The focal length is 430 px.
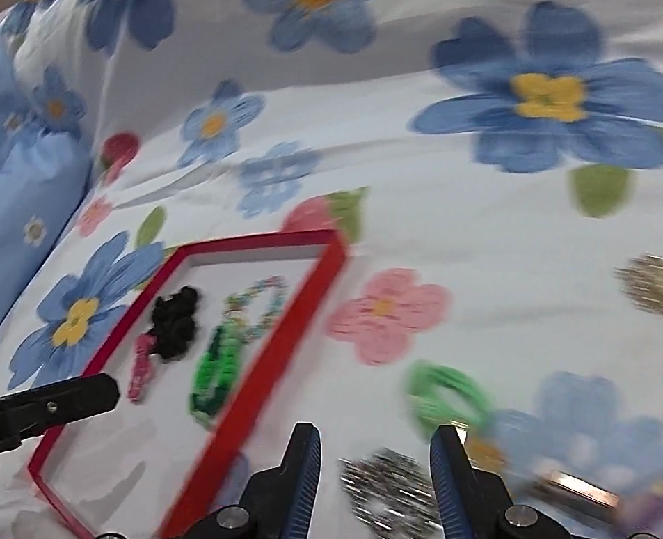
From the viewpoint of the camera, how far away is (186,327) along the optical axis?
1.159 ft

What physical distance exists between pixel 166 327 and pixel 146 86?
433 mm

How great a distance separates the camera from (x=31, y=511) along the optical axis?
24.1 centimetres

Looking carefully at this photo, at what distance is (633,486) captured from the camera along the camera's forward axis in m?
0.14

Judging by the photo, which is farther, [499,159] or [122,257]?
[122,257]

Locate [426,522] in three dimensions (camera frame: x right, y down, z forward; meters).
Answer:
(0.044, 0.119, 0.174)

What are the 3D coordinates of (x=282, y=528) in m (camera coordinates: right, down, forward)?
(-0.011, 0.050, 0.073)

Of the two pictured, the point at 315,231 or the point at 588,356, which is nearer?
the point at 588,356

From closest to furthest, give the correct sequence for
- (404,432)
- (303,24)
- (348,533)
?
(348,533)
(404,432)
(303,24)

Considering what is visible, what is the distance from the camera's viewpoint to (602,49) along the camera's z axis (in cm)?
36.4

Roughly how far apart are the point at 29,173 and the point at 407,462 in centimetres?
79.8

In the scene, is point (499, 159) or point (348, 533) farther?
point (499, 159)

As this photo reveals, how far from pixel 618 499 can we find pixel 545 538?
0.11 m

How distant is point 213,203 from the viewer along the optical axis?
516 mm

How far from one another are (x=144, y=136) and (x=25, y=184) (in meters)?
0.25

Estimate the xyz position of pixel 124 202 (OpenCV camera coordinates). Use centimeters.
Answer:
(-32.4, -11.3, 61.5)

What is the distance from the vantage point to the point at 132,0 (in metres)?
0.49

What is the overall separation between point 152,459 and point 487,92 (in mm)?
466

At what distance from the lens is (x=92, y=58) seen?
1.894 feet

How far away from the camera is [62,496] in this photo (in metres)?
0.28

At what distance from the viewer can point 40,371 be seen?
43.6 centimetres

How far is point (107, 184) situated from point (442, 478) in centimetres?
74.8

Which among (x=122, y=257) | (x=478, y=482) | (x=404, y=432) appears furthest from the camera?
(x=122, y=257)
